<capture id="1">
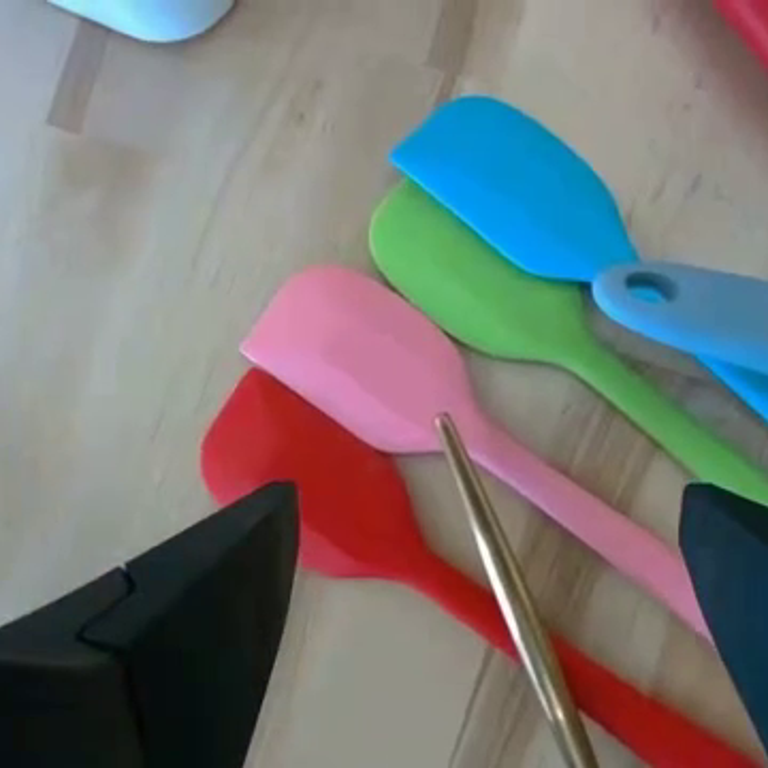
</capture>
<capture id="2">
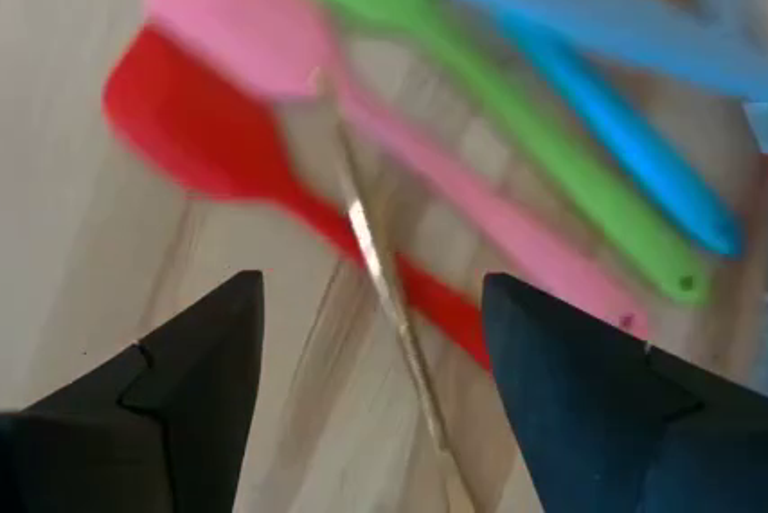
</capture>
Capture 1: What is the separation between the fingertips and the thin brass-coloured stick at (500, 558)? 2.8 inches.
